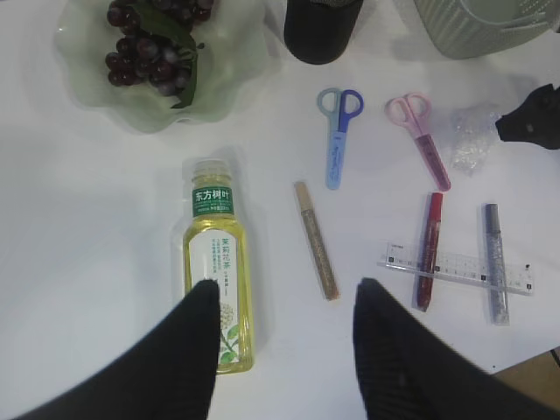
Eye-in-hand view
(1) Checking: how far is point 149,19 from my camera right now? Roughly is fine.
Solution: Approximately 16 in.
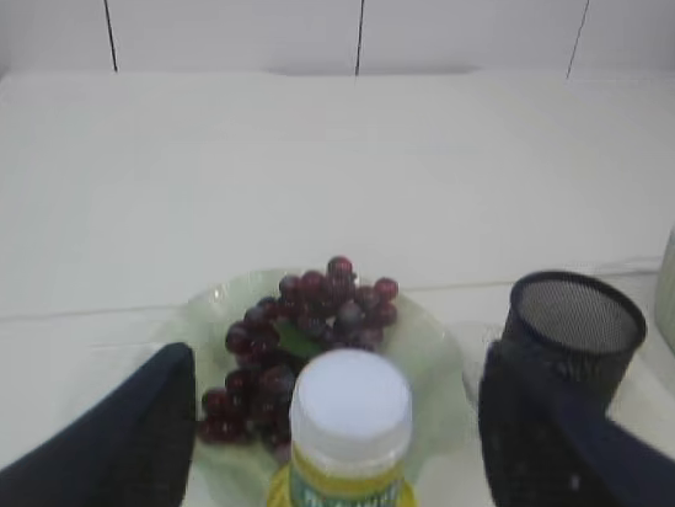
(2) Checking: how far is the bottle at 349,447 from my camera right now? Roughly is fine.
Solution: Approximately 8 in.
